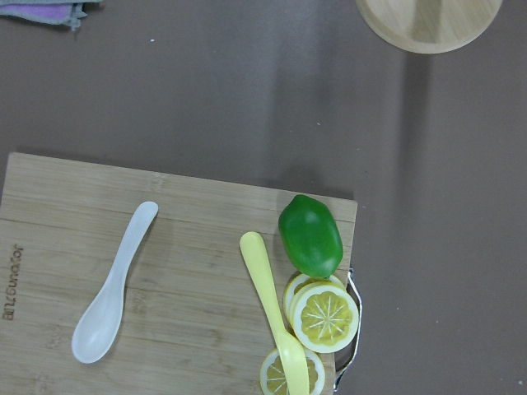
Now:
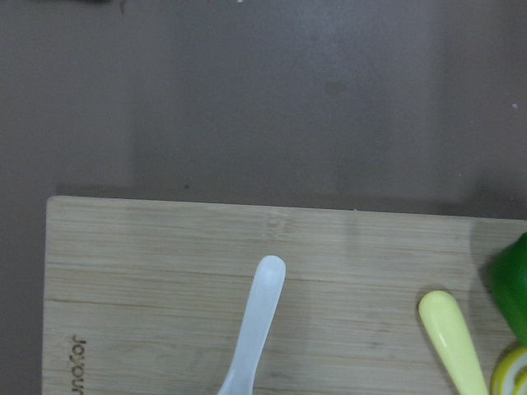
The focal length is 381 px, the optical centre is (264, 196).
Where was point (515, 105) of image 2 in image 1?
[318, 123]
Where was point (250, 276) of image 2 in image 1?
[133, 213]
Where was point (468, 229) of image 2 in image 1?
[275, 195]
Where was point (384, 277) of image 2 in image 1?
[222, 222]
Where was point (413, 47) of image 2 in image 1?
[258, 80]
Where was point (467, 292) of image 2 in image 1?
[272, 235]
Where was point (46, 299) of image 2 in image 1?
[0, 219]
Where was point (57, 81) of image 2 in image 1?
[26, 78]
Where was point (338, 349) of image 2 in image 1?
[188, 266]
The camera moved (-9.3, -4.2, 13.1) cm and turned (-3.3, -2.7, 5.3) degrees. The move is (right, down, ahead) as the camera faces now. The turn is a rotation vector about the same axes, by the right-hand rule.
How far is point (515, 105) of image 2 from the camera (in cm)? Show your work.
In image 1: (318, 123)
Lens distortion: small
Without the rotation = (318, 123) rotated by (3.3, 2.7, -5.3) degrees = (329, 94)
Disparity in x = 329 - 515 = -186 px
Pixels from centre = 329 - 264 = 65 px
Depth = (focal length * move right - pixels from centre * move ahead) / disparity = (381 * (-9.3) - 65 * 13.1) / (-186) = (-3543.3 - 851.5) / (-186) = -4394.8 / (-186) = 23.6 cm
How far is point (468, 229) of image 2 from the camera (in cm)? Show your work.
In image 1: (275, 195)
Lens distortion: small
Without the rotation = (275, 195) rotated by (3.3, 2.7, -5.3) degrees = (292, 171)
Disparity in x = 292 - 468 = -176 px
Pixels from centre = 292 - 264 = 28 px
Depth = (focal length * move right - pixels from centre * move ahead) / disparity = (381 * (-9.3) - 28 * 13.1) / (-176) = (-3543.3 - 366.8) / (-176) = -3910.1 / (-176) = 22.2 cm
